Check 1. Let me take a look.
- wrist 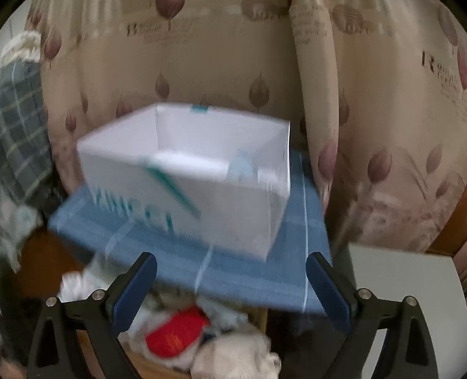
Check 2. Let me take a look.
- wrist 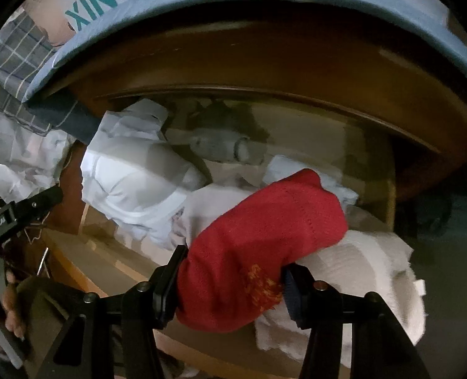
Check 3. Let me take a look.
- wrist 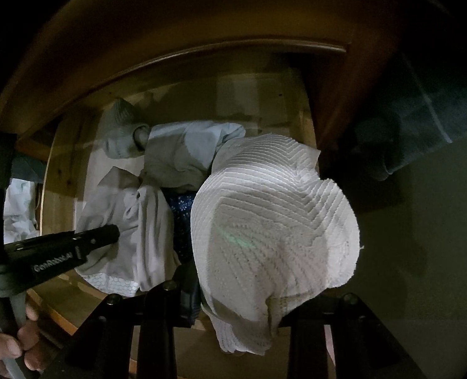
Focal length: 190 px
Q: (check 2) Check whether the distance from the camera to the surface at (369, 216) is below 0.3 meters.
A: yep
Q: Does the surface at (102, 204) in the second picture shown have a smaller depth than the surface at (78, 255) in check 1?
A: yep
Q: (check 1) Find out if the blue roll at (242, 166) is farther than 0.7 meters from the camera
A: nope
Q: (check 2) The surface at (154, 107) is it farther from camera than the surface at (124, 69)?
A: yep
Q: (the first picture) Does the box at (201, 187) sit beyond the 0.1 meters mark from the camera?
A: yep
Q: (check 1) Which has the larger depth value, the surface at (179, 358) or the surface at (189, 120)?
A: the surface at (189, 120)
